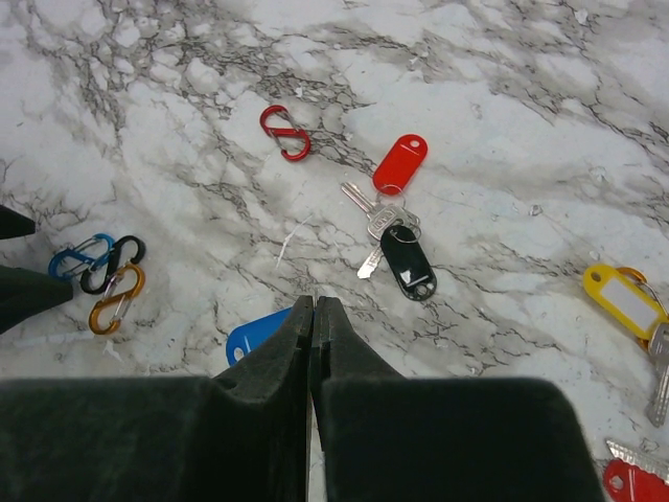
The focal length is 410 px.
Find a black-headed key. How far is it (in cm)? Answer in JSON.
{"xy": [408, 261], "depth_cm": 25.0}
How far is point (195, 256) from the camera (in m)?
0.28
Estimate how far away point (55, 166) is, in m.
0.32
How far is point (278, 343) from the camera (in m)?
0.10
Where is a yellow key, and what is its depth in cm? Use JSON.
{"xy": [624, 298], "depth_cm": 21.9}
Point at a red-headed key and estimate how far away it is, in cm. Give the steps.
Location: (399, 164)
Edges: (387, 155), (414, 174)
Size in pixels = √((414 − 387)² + (174 − 155)²) = 33 px
Real size ≈ 2.3 cm
Distance from the camera = focal length × real size ÷ size in pixels = 410 × 2.3 ÷ 33 = 28.6 cm
